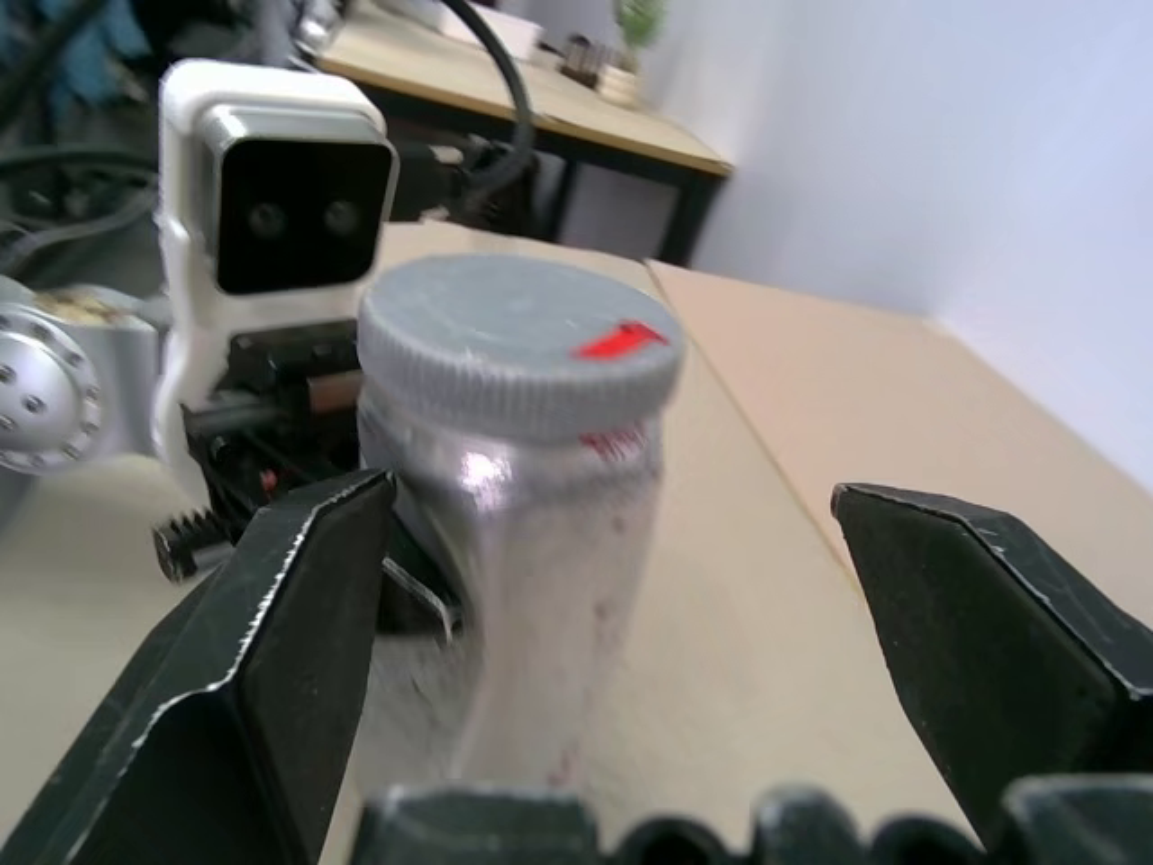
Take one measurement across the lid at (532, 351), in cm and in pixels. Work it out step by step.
Real size ≈ 5.4 cm
Edges: (358, 320), (675, 377)
Size in pixels = sqrt((675 - 358)^2 + (377 - 320)^2) = 322 px
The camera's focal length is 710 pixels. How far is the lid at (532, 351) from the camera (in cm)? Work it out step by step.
Depth = focal length * real size / size in pixels = 710 * 5.4 / 322 = 11.9 cm
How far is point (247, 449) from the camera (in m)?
0.165
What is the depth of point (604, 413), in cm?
10.8
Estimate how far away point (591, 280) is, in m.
0.152
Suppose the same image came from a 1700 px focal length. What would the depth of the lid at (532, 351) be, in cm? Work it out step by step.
Depth = focal length * real size / size in pixels = 1700 * 5.4 / 322 = 28.5 cm
